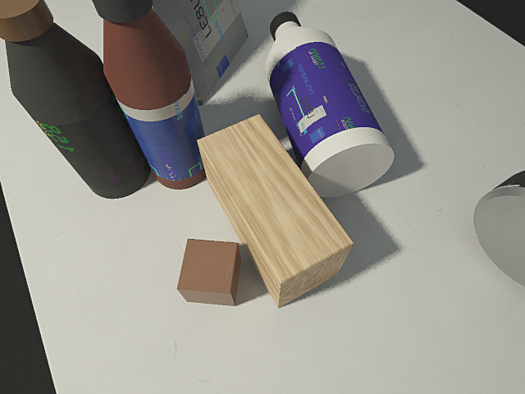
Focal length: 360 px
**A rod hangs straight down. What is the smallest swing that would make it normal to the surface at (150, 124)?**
90 deg

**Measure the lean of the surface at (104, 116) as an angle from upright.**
0 deg

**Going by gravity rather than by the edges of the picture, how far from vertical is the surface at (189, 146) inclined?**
0 deg

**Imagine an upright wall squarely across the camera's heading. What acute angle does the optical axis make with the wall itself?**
30 deg

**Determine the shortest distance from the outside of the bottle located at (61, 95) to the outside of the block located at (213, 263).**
8.2 centimetres

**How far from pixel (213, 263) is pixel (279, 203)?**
6.0 centimetres

